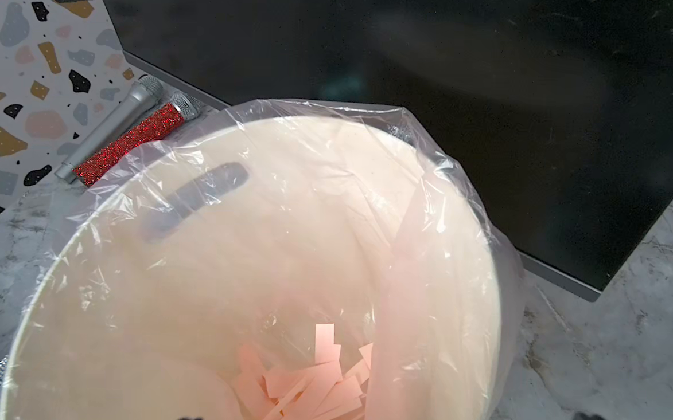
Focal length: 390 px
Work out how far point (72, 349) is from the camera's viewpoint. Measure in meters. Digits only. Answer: 0.239
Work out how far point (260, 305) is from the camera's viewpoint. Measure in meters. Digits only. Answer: 0.368
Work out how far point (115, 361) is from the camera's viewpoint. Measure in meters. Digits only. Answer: 0.256
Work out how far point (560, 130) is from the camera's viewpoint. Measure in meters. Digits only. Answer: 0.229
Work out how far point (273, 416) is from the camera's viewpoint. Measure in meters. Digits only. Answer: 0.358
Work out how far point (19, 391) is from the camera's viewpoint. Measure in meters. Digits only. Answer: 0.211
